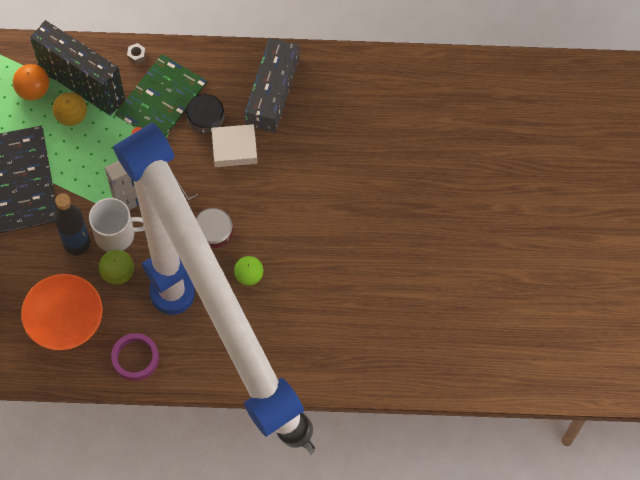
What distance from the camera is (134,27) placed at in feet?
14.368

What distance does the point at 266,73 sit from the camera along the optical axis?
3554 mm

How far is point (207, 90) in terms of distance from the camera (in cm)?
361.1

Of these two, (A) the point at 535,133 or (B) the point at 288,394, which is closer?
(B) the point at 288,394

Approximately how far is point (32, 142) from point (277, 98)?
558 millimetres

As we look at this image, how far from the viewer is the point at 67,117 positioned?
3.516m

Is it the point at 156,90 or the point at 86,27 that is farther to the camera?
the point at 86,27

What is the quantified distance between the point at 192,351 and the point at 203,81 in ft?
2.113

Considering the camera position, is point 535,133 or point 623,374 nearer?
point 623,374

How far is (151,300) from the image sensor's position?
339.5 cm

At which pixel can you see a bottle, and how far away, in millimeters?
[71, 226], 3316 millimeters

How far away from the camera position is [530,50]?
3663mm

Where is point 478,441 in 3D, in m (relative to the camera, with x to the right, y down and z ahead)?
(0.395, 0.503, 3.944)

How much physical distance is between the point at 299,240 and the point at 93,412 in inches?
32.76

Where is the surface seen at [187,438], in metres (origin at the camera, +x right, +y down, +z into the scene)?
(-0.330, 0.494, 3.936)

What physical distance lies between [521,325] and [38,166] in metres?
1.122

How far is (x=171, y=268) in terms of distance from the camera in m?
3.211

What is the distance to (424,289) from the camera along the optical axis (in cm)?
343.4
